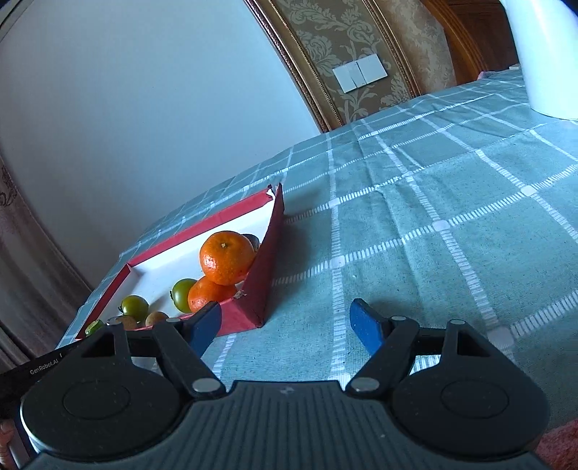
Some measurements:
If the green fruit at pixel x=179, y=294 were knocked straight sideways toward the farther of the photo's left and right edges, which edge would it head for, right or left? Right.
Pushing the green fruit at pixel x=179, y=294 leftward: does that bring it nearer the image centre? No.
